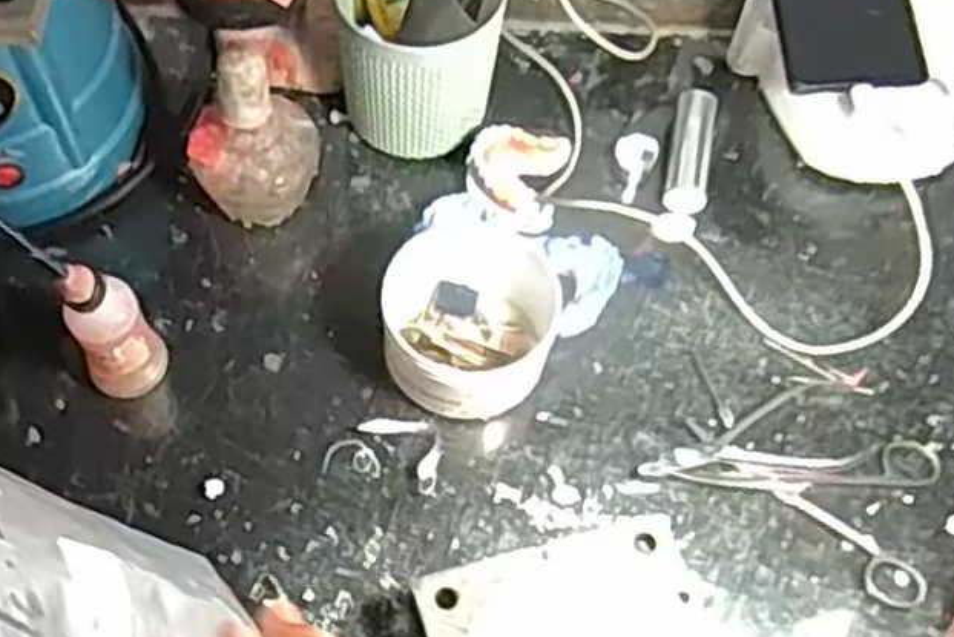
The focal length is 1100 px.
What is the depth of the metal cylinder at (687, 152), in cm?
67.5
